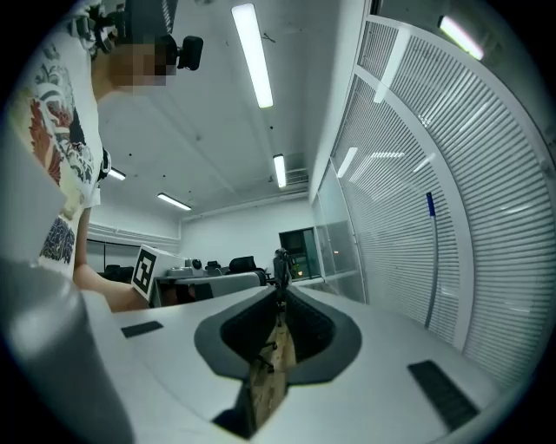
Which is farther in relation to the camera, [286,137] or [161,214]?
[161,214]

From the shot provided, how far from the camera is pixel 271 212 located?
4527 mm

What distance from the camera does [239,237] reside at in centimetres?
440.5

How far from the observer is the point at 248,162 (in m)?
3.372

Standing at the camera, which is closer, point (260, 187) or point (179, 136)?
point (179, 136)

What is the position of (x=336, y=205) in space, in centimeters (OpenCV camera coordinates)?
(92.2, -27.9, 206.5)

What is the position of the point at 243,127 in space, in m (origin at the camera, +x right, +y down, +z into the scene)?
(-0.770, -1.993, 2.319)

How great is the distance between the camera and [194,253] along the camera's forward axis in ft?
14.176

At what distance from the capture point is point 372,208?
1120 mm

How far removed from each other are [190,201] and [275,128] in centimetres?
387.0

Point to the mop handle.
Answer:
(435, 261)

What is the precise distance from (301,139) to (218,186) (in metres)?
2.930

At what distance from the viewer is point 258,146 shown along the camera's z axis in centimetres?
290.9

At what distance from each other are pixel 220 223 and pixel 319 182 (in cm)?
362.0

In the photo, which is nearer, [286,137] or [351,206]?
[351,206]

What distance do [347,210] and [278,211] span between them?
118.76 inches

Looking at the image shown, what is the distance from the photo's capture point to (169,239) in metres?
3.865

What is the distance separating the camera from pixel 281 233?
445.4 cm
